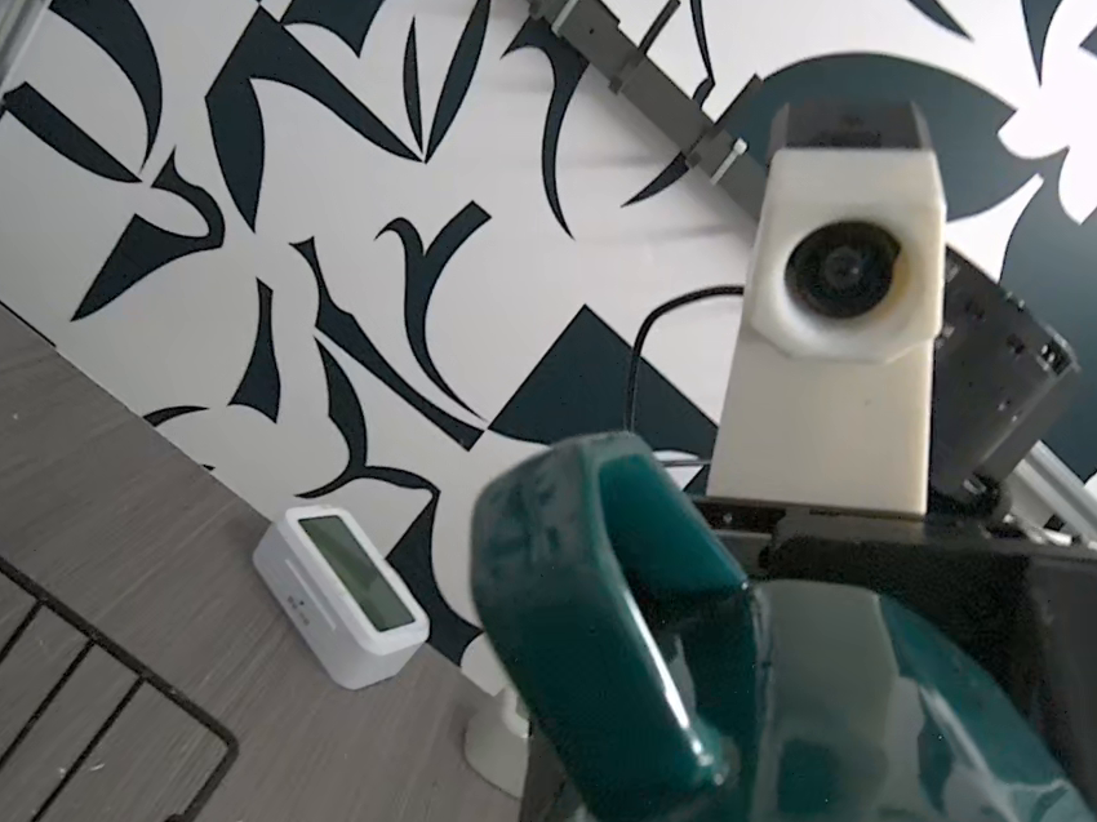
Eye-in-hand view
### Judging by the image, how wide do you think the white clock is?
8.1 cm

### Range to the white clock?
63.6 cm

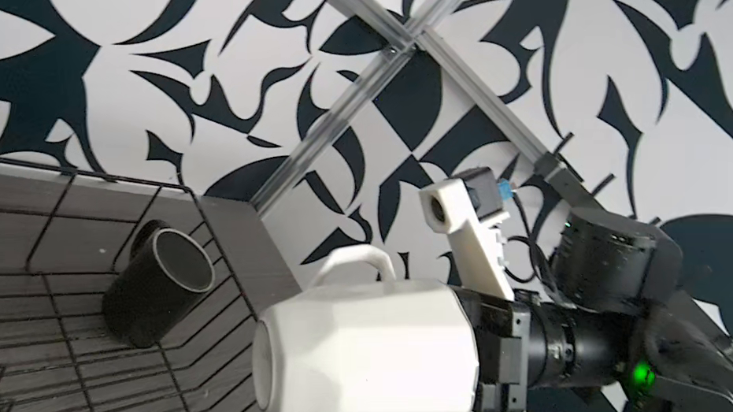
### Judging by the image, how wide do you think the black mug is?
8.0 cm

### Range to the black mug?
54.0 cm

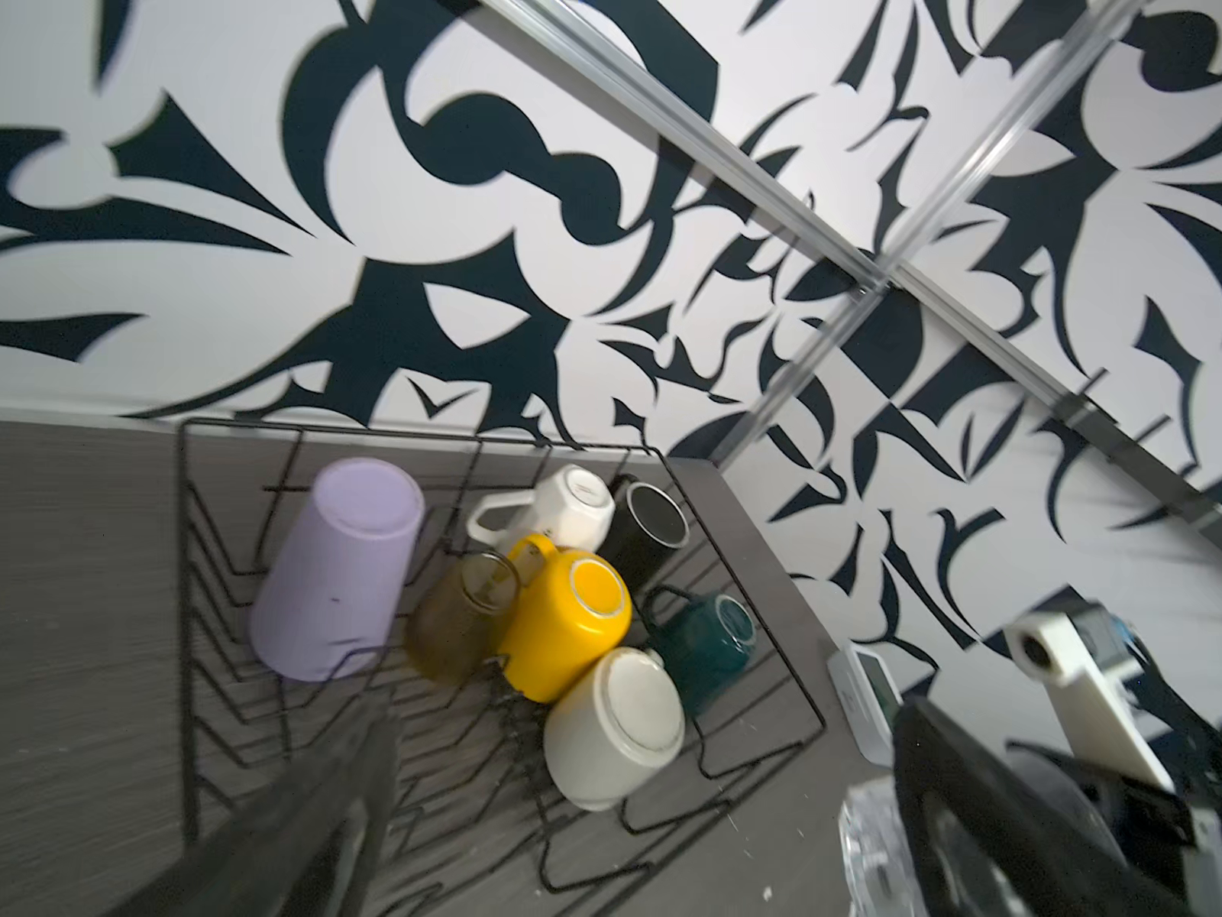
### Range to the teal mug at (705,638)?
45.1 cm

